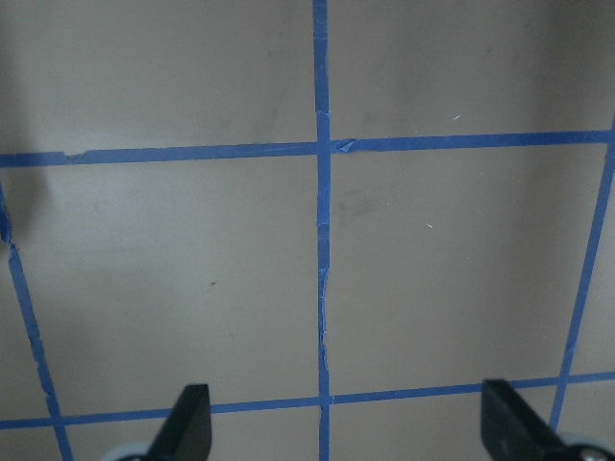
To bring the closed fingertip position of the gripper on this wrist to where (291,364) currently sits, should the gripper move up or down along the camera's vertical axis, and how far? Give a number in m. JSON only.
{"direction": "down", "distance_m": 0.062}

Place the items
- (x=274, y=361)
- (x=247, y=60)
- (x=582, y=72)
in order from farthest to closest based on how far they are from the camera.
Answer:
(x=274, y=361) > (x=582, y=72) > (x=247, y=60)

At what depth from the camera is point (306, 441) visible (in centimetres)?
43.6

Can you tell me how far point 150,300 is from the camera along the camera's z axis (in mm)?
368

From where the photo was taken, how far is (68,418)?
0.401m

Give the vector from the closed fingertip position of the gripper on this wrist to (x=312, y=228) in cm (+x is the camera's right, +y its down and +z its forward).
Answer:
(-0.9, -6.1, 19.8)

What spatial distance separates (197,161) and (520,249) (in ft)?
0.907

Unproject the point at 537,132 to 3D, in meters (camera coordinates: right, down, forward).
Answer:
(0.178, -0.078, 0.347)

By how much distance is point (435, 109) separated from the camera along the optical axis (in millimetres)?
334

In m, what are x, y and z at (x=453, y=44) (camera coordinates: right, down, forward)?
(0.103, -0.134, 0.318)

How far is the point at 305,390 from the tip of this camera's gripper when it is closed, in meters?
0.270

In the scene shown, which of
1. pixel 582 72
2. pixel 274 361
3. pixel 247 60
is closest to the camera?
pixel 247 60

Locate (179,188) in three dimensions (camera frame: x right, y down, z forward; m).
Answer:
(-0.098, -0.033, 0.337)

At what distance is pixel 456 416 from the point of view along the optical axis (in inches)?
17.38

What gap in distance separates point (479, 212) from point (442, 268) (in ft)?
0.184

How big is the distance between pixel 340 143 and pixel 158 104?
134mm

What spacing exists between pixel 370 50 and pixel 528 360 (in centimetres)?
32.1

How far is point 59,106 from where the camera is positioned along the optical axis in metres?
0.309

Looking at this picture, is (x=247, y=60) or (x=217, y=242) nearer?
(x=247, y=60)

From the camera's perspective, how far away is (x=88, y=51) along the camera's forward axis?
11.77 inches

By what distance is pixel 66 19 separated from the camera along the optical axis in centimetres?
29.1

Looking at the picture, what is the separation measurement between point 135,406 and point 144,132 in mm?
248

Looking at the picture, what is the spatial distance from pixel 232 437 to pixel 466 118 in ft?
1.159

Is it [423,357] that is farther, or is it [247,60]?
[423,357]

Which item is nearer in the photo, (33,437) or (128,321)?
(128,321)

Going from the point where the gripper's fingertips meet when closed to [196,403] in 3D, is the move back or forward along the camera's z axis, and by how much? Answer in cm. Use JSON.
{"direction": "back", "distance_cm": 3.0}

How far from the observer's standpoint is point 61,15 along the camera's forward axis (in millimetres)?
290
